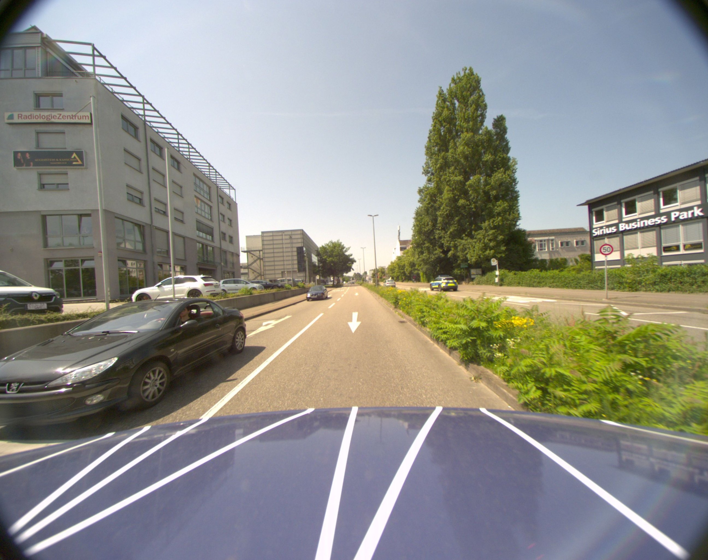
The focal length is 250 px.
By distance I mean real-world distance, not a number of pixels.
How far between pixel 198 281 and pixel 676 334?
19.2 metres

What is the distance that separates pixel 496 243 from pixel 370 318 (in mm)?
28925

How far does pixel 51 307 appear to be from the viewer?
6.99 m

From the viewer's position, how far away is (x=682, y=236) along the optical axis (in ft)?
73.7

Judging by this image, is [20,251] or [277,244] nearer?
[20,251]

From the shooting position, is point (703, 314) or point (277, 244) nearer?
point (703, 314)

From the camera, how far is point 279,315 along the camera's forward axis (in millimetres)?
14250

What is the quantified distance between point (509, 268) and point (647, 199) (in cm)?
1370

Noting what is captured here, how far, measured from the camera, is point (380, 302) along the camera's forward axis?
696 inches

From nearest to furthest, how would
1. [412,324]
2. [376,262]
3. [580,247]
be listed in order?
[412,324] < [376,262] < [580,247]

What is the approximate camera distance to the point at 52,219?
64.3 ft

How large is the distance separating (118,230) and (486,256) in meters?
40.4

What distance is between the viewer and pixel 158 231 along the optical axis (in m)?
24.2

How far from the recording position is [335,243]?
7574 cm

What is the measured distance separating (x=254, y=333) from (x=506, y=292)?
67.0 ft

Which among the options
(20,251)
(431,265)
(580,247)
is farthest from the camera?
(580,247)

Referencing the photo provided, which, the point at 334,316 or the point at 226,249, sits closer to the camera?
the point at 334,316

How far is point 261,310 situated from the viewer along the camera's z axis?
16263 mm

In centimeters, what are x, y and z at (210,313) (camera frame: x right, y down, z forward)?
(-295, 62, 506)

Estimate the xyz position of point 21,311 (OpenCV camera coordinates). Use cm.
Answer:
(-857, 73, 638)

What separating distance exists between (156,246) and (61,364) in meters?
26.4

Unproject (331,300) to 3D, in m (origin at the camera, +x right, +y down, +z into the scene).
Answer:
(-2.13, 1.62, 22.55)

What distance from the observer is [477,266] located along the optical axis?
120 feet
